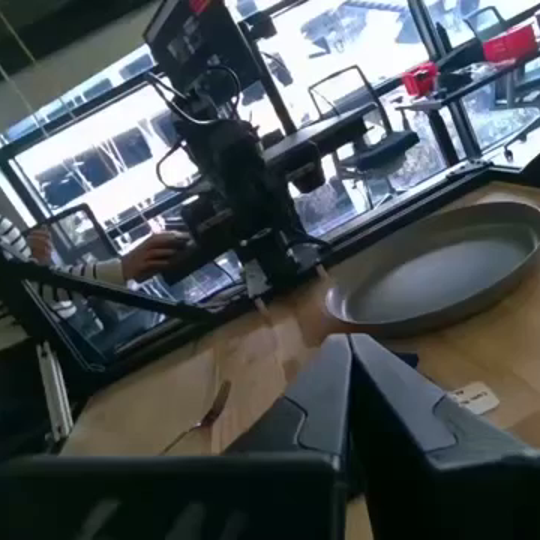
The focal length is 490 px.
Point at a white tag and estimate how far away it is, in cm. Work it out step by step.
Position in the image: (479, 398)
Opposite edges: (462, 387), (491, 408)
Span in the image = √((491 − 462)² + (408 − 387)²) = 36 px
True span ≈ 2.8 cm
Depth = focal length × true span ÷ span in the image = 490 × 2.8 ÷ 36 = 38.1 cm
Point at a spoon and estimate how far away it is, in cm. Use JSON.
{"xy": [212, 414], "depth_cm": 51.4}
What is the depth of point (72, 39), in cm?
288.8
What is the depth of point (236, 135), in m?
0.59
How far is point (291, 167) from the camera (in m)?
0.63
